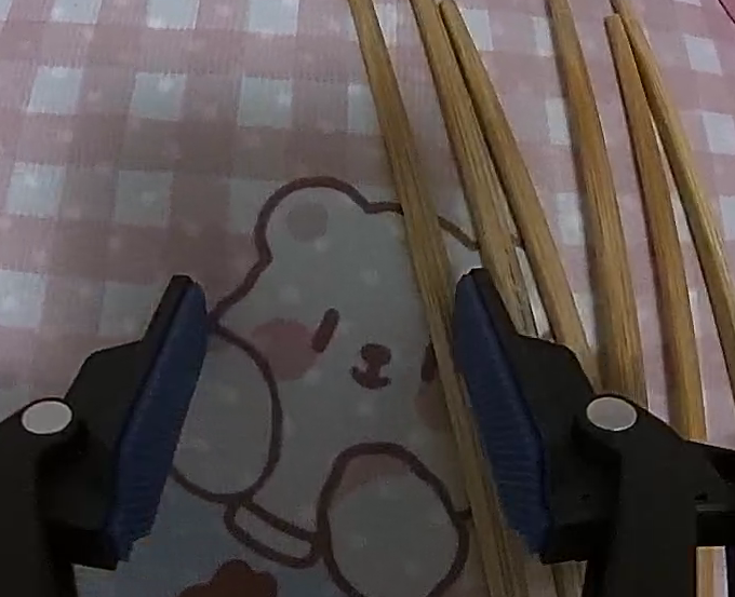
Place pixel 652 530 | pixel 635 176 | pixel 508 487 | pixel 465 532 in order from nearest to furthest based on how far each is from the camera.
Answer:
pixel 652 530 → pixel 508 487 → pixel 465 532 → pixel 635 176

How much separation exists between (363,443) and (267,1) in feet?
0.330

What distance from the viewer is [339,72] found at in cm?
14.2

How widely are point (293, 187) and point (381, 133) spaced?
23mm

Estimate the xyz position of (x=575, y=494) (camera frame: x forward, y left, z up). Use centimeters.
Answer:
(7.6, -2.5, -2.5)

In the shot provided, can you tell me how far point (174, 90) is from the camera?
0.135 metres

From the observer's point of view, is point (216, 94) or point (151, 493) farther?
point (216, 94)

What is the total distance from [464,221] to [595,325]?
3.7 centimetres

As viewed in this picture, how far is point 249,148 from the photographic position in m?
0.135

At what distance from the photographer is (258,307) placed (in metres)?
0.129

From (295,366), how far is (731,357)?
0.328 ft

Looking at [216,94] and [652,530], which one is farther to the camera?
[216,94]

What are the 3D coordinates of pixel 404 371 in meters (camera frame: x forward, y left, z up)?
(0.132, -0.007, -0.015)

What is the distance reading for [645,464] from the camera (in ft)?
0.247

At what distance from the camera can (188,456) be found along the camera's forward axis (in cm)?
12.1

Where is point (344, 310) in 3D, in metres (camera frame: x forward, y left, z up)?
(0.132, 0.004, -0.002)

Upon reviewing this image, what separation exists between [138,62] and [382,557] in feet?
0.380

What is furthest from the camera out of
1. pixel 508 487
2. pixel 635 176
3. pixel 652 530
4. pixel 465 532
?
pixel 635 176

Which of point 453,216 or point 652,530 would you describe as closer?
point 652,530

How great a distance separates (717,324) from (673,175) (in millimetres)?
38

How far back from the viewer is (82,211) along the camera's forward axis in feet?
0.415

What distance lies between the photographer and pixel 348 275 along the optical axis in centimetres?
13.3

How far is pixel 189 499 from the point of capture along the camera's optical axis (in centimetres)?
12.0
